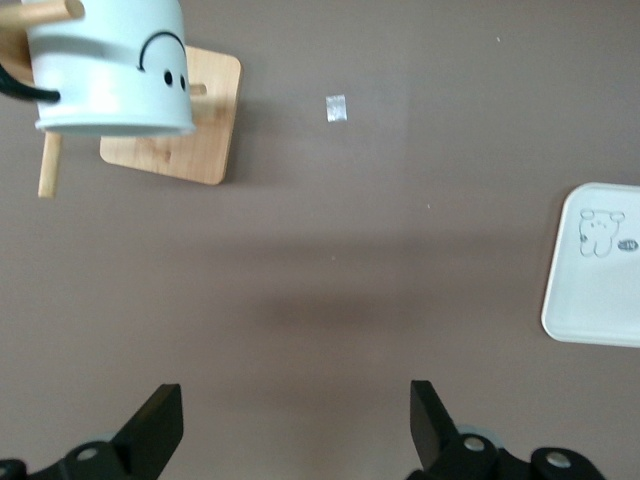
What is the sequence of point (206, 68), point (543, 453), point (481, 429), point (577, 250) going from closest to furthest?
1. point (543, 453)
2. point (206, 68)
3. point (577, 250)
4. point (481, 429)

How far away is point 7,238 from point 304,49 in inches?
18.80

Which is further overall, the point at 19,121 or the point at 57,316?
the point at 57,316

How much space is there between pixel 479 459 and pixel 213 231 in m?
0.473

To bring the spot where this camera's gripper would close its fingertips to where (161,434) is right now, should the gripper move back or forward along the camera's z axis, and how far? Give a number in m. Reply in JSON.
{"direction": "back", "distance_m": 0.033}

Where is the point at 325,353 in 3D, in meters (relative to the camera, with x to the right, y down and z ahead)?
(0.003, 0.157, 0.558)

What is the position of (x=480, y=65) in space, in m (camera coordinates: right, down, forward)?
(0.198, -0.225, 0.484)

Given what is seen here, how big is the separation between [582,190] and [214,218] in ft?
1.614

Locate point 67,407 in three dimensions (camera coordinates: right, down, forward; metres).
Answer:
(-0.385, 0.246, 0.578)

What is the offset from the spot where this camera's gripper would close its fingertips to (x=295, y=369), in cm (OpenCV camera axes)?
(-3.0, 12.0, 39.9)

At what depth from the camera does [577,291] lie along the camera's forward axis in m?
0.534

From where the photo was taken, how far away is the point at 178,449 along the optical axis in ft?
1.935

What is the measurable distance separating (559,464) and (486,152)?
472mm

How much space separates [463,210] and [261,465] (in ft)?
1.593

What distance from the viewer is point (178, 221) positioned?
0.524m

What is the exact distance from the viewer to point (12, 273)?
54.0 centimetres

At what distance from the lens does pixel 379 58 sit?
1.585ft

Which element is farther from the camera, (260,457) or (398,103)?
(260,457)

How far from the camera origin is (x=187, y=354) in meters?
0.560

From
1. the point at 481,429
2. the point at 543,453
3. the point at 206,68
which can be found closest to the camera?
the point at 543,453

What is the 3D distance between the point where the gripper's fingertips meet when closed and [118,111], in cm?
18.4

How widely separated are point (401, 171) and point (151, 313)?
40.0 cm

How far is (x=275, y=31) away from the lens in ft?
1.569

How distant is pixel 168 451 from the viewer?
0.445ft

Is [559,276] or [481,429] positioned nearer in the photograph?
[559,276]

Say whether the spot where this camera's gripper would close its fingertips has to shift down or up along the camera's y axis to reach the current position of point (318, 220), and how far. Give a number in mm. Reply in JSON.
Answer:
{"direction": "up", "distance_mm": 94}

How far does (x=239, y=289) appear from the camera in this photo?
541 mm
